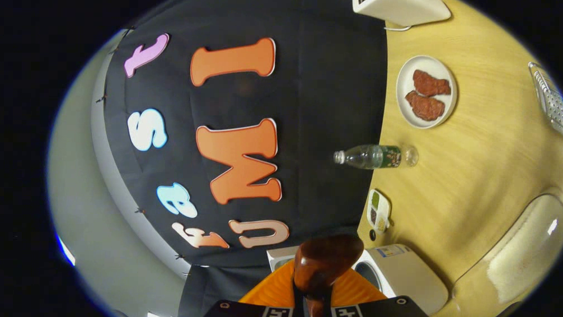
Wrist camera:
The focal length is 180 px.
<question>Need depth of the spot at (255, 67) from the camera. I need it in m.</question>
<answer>About 0.513 meters</answer>
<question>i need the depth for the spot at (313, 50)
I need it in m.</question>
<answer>About 0.475 meters</answer>
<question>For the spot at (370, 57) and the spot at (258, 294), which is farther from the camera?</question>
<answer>The spot at (370, 57)</answer>
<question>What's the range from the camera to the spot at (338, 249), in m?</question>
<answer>About 0.070 meters</answer>
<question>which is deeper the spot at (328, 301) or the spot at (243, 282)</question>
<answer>The spot at (243, 282)</answer>
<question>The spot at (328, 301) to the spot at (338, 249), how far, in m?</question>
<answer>About 0.037 meters</answer>
